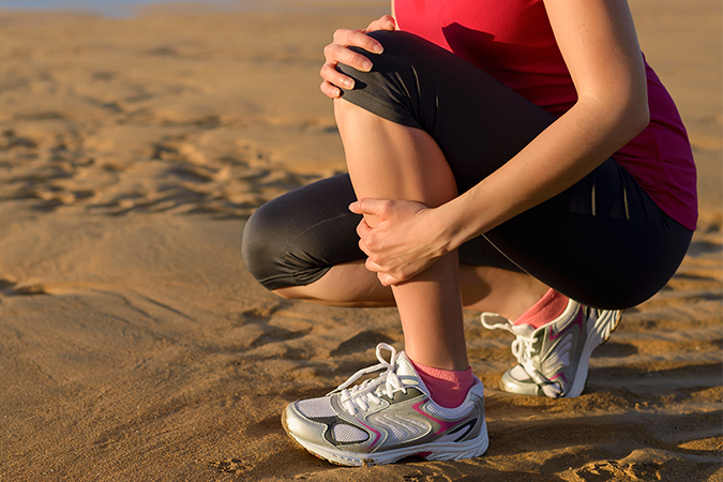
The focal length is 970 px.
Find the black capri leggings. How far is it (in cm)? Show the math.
Position in the image: (475, 144)
Opposite edges: (259, 208), (690, 234)
Size in the image = √((690 - 259)² + (234 - 208)²) = 432 px
Real size ≈ 55.7 cm
Distance = focal length × real size / size in the image = 970 × 55.7 / 432 = 125.1 cm
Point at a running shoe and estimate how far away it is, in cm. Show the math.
Position in the image: (387, 420)
Opposite edges: (282, 418), (483, 420)
Size in the image = √((483 - 282)² + (420 - 418)²) = 201 px
Real size ≈ 26.1 cm
Distance = focal length × real size / size in the image = 970 × 26.1 / 201 = 126.0 cm
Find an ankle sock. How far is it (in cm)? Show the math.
Position in the image: (446, 383)
Opposite edges: (409, 360), (466, 392)
Size in the image = √((466 - 409)² + (392 - 360)²) = 65 px
Real size ≈ 8.5 cm
Distance = focal length × real size / size in the image = 970 × 8.5 / 65 = 126.8 cm
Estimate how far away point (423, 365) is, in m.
1.261
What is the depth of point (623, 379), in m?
1.536
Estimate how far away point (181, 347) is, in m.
1.562
